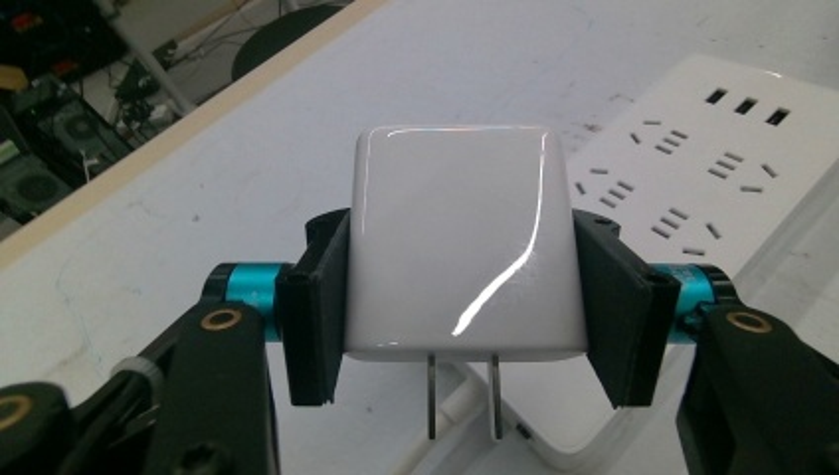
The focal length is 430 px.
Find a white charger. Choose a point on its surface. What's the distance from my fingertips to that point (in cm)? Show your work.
Where the fingertips would meet: pixel (456, 265), depth ≈ 11.4 cm
White charger: pixel (464, 293), depth ≈ 9.2 cm
Forward = object depth - fingertip depth = 9.2 - 11.4 = -2.2 cm
Right of the fingertips ≈ 0.0 cm
Down from the fingertips ≈ 0.5 cm
Total distance = √(forward² + right² + down²) = √((-2.2)² + 0.0² + 0.5²) = 2.3 cm
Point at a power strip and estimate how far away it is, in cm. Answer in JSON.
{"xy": [709, 171], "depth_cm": 18.9}
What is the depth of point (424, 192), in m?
0.10
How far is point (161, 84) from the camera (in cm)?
150.4
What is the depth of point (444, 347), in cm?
8.9
